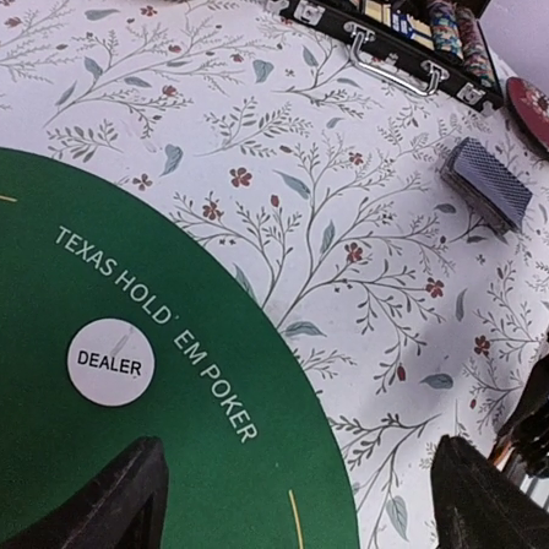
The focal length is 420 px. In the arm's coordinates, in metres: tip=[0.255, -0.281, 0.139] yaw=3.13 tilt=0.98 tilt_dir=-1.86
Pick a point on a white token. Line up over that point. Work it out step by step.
White token: at (110, 353)
Where the gripper would land: (206, 450)
Offset right in the image ≈ -0.057 m
Offset up in the image ≈ 0.046 m
Image right, in the arm's axes = (cos(yaw), sin(yaw)) = (cos(3.13), sin(3.13)) = (-1.000, 0.012)
Image up, in the arm's axes = (-sin(yaw), cos(yaw)) = (-0.012, -1.000)
Move = offset right × image right + offset up × image up = -0.057 × (-1.000, 0.012) + 0.046 × (-0.012, -1.000) = (0.056, -0.047) m
New position = tip + move = (0.255, -0.281) + (0.056, -0.047) = (0.311, -0.328) m
Length of the move = √(0.056² + (-0.047)²) = 0.073 m
Already lined up (within 0.02 m)? 0.073 ≥ 0.02, so no
